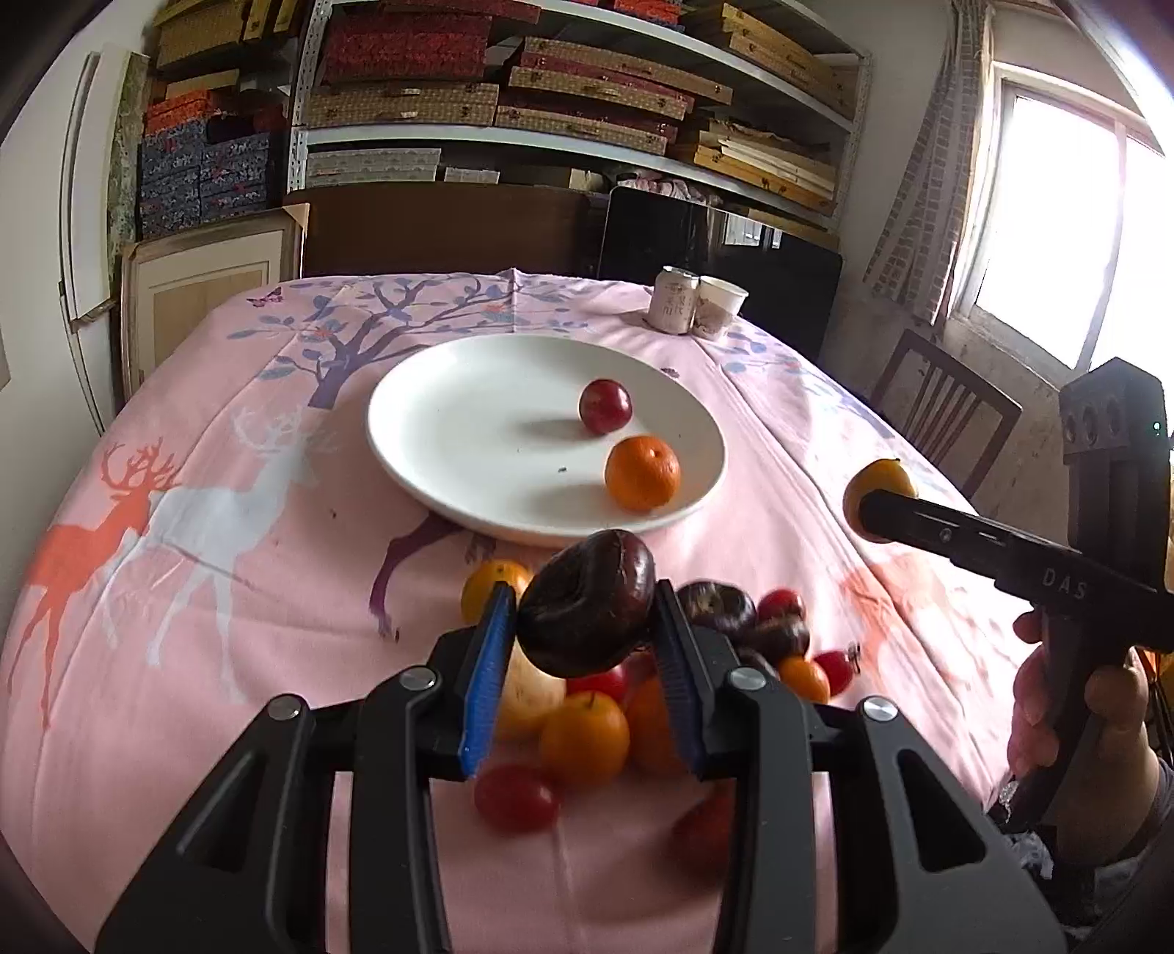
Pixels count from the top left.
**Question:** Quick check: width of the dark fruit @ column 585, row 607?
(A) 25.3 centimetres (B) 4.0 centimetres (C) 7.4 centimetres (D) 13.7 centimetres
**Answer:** (B) 4.0 centimetres

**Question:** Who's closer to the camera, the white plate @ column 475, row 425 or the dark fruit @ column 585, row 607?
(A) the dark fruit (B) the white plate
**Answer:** (A) the dark fruit

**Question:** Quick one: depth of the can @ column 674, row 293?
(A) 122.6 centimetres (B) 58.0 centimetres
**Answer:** (B) 58.0 centimetres

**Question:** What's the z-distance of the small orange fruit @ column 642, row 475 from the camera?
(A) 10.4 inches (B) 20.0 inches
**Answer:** (A) 10.4 inches

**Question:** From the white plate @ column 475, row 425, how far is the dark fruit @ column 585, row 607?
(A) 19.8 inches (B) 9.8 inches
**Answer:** (B) 9.8 inches

